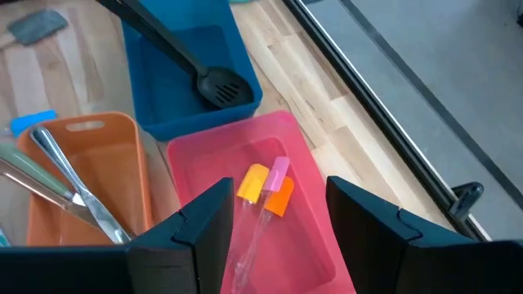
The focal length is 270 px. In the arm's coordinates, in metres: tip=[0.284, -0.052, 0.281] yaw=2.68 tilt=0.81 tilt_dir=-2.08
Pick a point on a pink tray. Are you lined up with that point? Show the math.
Pink tray: pixel (298, 268)
Going straight down, the gripper lands at: (257, 247)
Offset right in the picture ≈ 0.059 m
Offset up in the picture ≈ -0.026 m
Picture right, in the arm's axes = (cos(yaw), sin(yaw)) = (cos(2.68), sin(2.68)) = (-0.895, 0.445)
Picture up, in the arm's axes = (-sin(yaw), cos(yaw)) = (-0.445, -0.895)
Move = offset right * picture right + offset up * picture up = 0.059 * (-0.895, 0.445) + (-0.026) * (-0.445, -0.895) = (-0.041, 0.050) m
New position = tip + move = (0.284, -0.052) + (-0.041, 0.050) = (0.243, -0.002) m
Distance to move = sqrt((-0.041)^2 + 0.050^2) = 0.065 m
Lined up (within 0.02 m)? 0.065 >= 0.02, so no
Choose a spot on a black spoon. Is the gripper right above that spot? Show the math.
Black spoon: pixel (224, 89)
Going straight down, the gripper lands at: (257, 247)
Offset right in the picture ≈ -0.059 m
Offset up in the picture ≈ 0.242 m
Picture right, in the arm's axes = (cos(yaw), sin(yaw)) = (cos(2.68), sin(2.68)) = (-0.895, 0.445)
Picture up, in the arm's axes = (-sin(yaw), cos(yaw)) = (-0.445, -0.895)
Move = offset right * picture right + offset up * picture up = -0.059 * (-0.895, 0.445) + 0.242 * (-0.445, -0.895) = (-0.055, -0.243) m
New position = tip + move = (0.284, -0.052) + (-0.055, -0.243) = (0.229, -0.295) m
Distance to move = sqrt((-0.055)^2 + (-0.243)^2) = 0.249 m
Lined up (within 0.02 m)? 0.249 >= 0.02, so no
